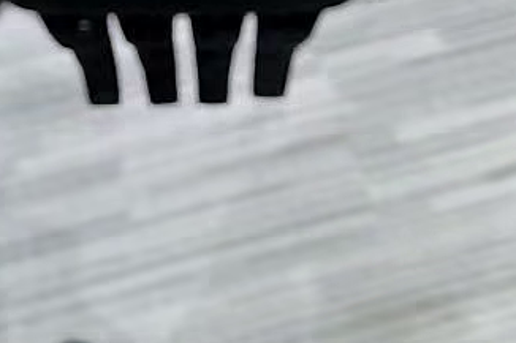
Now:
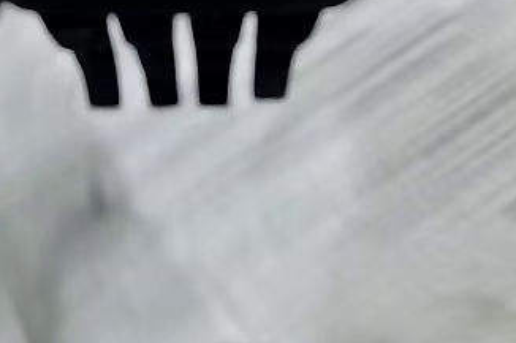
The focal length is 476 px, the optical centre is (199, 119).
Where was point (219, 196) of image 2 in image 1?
[59, 336]
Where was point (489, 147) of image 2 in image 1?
out of view
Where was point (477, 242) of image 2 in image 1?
out of view
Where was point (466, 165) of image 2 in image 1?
out of view
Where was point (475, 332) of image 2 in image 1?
out of view
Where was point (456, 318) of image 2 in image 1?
out of view
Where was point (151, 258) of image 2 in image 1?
out of view
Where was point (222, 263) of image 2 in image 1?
out of view
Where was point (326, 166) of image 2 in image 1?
out of view
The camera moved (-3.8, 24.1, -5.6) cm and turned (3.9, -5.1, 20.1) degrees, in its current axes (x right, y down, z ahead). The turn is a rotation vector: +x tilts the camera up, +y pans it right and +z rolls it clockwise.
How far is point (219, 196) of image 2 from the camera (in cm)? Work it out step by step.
In image 1: (59, 336)
Lens distortion: small
Without the rotation = (59, 336) rotated by (-3.9, 5.1, -20.1) degrees = (189, 401)
Disparity in y = 401 - 196 = 205 px
Pixels from centre = 401 - 119 = 282 px
Depth = (focal length * move down - pixels from centre * move ahead) / disparity = (476 * 24.1 - 282 * (-5.6)) / 205 = (11471.6 - (-1579.2)) / 205 = 13050.8 / 205 = 63.7 cm
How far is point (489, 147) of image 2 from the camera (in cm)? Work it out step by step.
In image 1: out of view, so can't triangulate
Depth ≈ 56.1 cm
